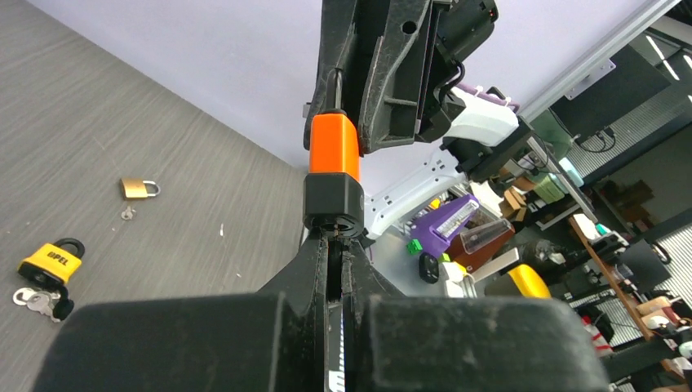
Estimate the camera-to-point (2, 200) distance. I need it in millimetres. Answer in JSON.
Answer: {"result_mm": 438}
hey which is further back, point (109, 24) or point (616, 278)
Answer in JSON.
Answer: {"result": "point (616, 278)"}
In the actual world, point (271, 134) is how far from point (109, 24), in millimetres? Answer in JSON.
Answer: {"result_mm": 393}
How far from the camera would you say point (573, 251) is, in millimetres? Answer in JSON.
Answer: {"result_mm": 3176}
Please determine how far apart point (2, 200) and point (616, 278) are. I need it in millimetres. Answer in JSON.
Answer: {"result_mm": 3086}
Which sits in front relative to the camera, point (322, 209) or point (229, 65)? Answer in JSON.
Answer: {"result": "point (322, 209)"}
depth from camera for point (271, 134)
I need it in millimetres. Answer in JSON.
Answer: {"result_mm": 866}
